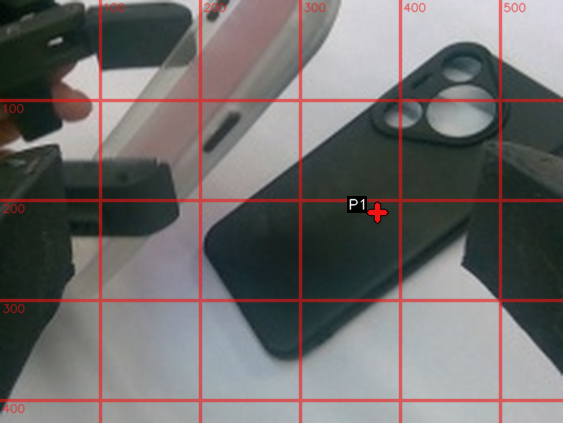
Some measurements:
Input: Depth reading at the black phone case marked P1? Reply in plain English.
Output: The depth is 9.1 inches.
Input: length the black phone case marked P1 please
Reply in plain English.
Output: Approximately 6.3 inches.
